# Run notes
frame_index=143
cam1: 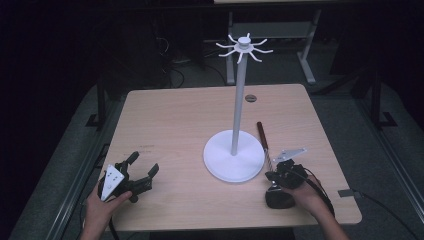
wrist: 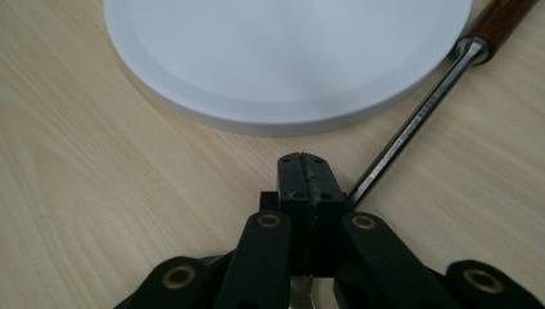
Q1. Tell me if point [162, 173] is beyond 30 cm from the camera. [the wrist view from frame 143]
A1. No.

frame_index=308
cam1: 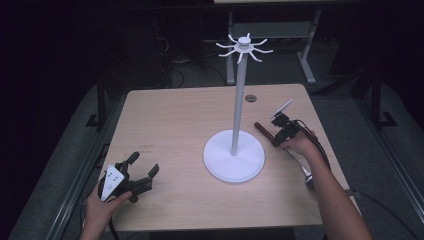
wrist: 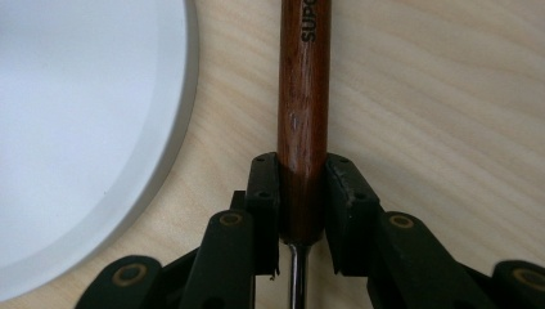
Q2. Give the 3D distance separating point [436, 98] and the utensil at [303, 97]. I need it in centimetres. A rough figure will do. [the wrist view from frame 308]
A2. 6

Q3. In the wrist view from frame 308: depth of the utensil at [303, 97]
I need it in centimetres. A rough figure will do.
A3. 8

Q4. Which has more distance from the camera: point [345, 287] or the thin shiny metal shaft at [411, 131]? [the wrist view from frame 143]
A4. thin shiny metal shaft at [411, 131]

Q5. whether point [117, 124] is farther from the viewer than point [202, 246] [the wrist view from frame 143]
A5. Yes.

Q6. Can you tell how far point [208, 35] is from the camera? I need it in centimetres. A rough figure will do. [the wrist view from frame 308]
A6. 12

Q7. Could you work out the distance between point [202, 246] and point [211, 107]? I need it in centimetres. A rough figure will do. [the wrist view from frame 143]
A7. 6

